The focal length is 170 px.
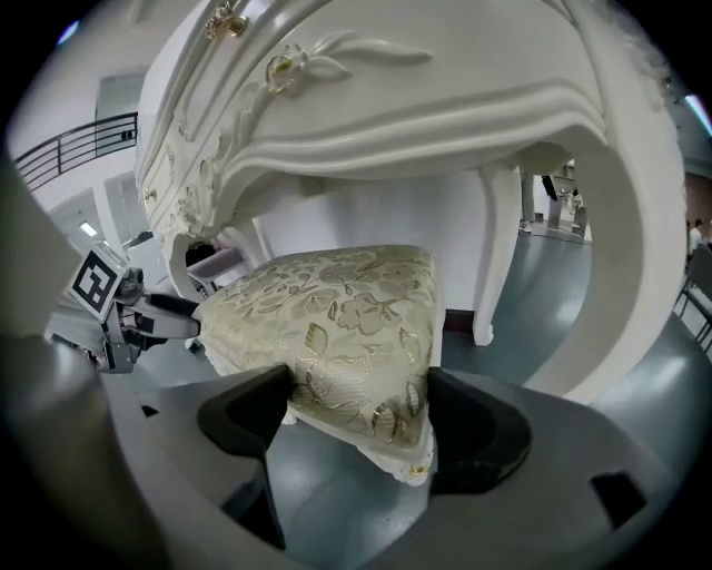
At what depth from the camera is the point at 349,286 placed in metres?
0.117

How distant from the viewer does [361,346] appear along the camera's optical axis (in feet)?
0.272

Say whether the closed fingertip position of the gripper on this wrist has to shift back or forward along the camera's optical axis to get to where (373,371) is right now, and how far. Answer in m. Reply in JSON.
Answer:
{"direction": "back", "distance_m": 0.034}

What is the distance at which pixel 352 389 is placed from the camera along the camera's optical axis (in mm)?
70

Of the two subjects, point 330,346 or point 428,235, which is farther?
point 428,235

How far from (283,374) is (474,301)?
59.3 cm

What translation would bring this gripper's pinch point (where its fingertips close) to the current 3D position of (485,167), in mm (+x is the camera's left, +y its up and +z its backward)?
(-275, 302, -145)

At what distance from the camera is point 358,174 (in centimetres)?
6.7

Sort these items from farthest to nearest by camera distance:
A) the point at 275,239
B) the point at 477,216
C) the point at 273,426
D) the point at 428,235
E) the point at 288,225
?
the point at 275,239, the point at 288,225, the point at 428,235, the point at 477,216, the point at 273,426

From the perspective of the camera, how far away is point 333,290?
0.117 m

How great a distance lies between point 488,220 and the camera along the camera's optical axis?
1.094 feet

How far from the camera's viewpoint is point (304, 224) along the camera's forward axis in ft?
1.996

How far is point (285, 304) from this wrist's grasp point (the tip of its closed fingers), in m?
0.061

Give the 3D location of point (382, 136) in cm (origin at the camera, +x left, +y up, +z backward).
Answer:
(-1.0, 5.6, -4.9)

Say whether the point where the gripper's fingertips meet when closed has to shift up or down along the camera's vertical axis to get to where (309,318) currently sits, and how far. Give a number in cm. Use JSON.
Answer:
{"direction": "up", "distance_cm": 3.3}

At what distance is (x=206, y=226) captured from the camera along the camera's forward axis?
17.2 cm

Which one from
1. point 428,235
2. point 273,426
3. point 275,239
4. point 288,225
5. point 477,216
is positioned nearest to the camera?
point 273,426

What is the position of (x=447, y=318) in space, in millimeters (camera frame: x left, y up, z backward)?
(-334, -113, -564)

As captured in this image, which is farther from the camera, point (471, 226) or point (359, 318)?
point (471, 226)

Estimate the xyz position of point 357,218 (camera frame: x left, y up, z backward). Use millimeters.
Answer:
(-5, 221, -514)

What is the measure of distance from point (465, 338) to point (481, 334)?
0.258 feet

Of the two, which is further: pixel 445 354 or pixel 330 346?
pixel 445 354

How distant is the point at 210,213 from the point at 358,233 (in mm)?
439

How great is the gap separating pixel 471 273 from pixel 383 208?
32.8 cm

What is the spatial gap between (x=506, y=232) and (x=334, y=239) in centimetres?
51.6

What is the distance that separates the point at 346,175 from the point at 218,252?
91.0cm

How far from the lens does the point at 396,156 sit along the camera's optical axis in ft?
0.169
